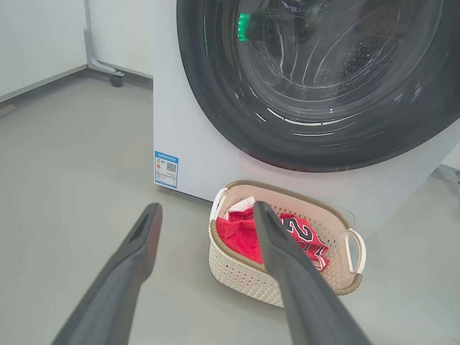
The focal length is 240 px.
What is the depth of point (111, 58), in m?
1.060
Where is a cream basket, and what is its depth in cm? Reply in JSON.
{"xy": [241, 278], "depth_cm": 45.9}
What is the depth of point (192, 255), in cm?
54.0
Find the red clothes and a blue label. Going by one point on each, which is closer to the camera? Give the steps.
Red clothes: at (236, 239), depth: about 49.1 cm
Blue label: at (166, 169), depth: about 62.4 cm
Depths: 49.1 < 62.4
Closer: red clothes
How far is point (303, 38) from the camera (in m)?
0.419
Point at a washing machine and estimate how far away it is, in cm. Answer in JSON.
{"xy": [184, 143], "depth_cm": 56.2}
